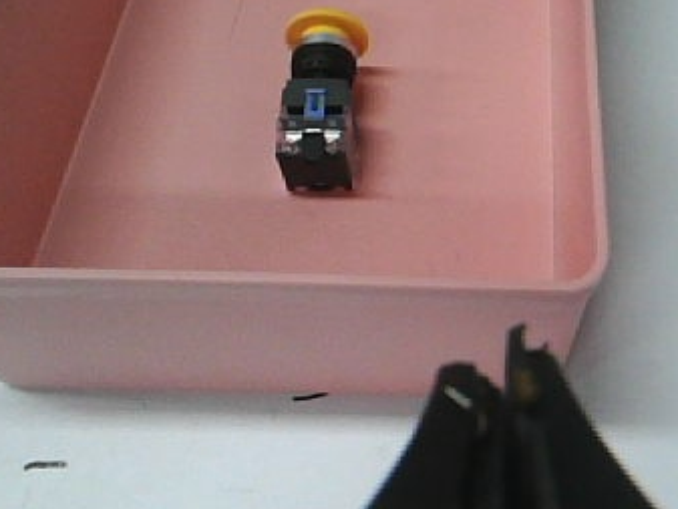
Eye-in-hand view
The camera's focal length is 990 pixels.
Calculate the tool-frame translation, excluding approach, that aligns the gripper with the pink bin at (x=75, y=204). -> Left 182 millimeters and down 96 millimeters
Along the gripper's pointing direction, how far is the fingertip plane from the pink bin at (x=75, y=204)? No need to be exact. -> Approximately 299 millimeters
